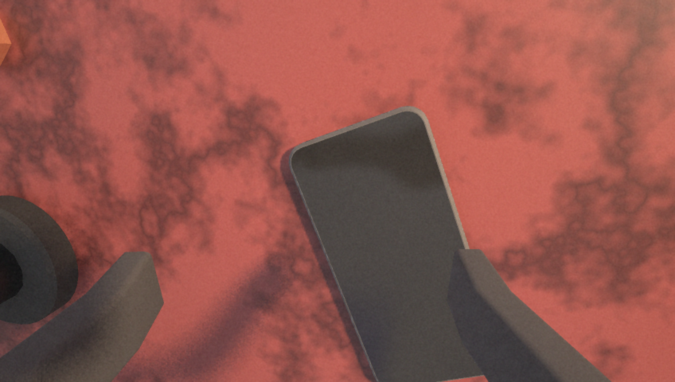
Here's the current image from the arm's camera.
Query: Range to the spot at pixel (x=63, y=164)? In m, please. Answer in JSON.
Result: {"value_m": 0.255}
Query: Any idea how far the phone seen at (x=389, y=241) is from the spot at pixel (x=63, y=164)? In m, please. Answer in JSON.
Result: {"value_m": 0.211}
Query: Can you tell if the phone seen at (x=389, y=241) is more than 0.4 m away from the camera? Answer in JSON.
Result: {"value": false}
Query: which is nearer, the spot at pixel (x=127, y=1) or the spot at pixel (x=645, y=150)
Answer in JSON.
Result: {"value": "spot at pixel (x=645, y=150)"}
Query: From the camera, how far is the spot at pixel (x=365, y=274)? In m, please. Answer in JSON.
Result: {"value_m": 0.222}
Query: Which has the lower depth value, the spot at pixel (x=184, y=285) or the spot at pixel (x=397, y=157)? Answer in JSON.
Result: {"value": "spot at pixel (x=397, y=157)"}
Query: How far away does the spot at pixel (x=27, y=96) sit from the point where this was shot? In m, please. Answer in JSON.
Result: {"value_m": 0.246}
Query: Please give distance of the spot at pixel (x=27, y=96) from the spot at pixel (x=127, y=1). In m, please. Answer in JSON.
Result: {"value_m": 0.094}
